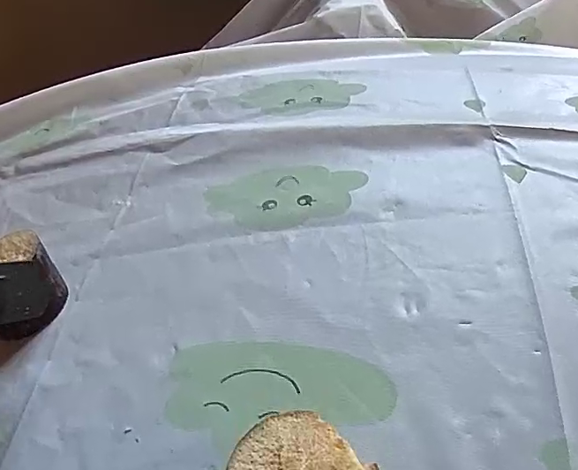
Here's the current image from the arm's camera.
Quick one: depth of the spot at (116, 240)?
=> 8.8 in.
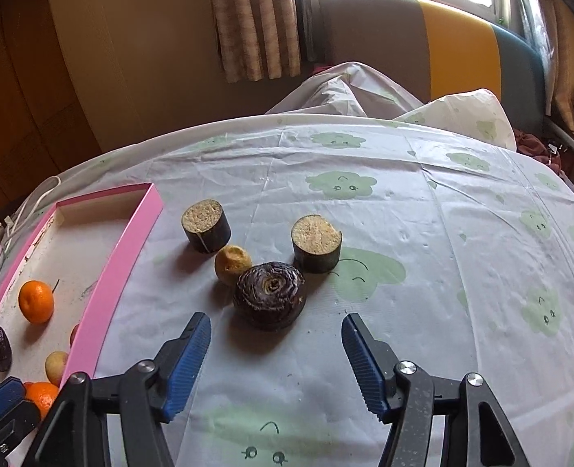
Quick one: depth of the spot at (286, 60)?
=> 30.8 in.
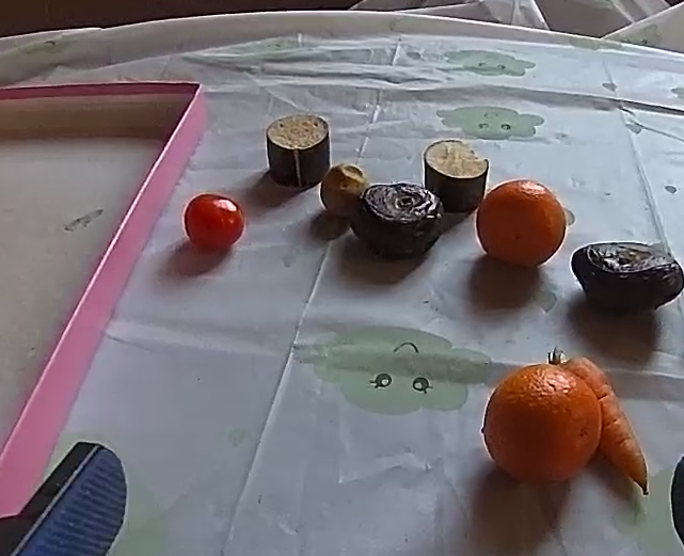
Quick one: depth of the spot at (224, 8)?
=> 53.5 in.
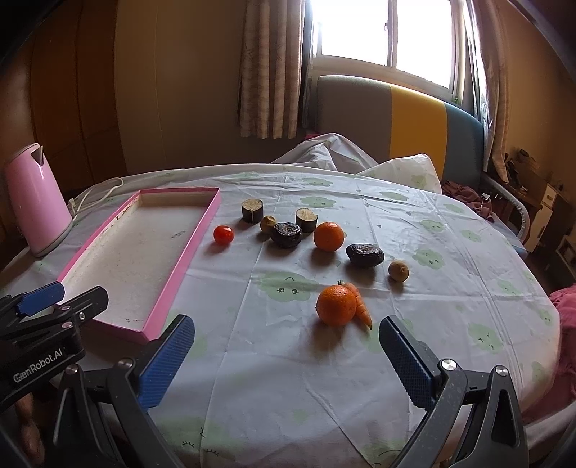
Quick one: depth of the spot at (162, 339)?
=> 3.1 in.
